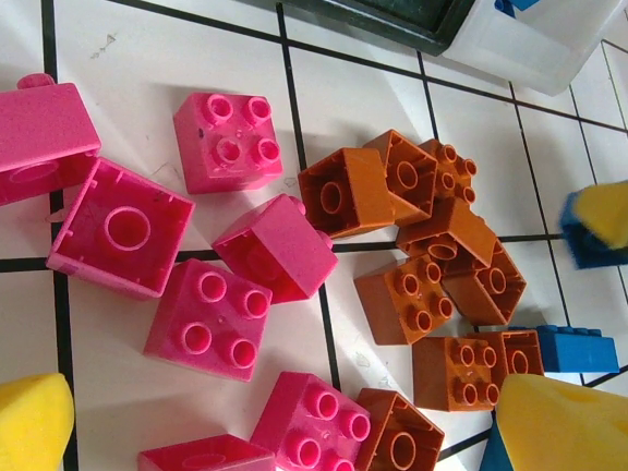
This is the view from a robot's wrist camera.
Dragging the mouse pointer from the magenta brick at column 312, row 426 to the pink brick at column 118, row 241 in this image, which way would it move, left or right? left
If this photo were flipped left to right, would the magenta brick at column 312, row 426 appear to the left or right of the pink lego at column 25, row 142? left
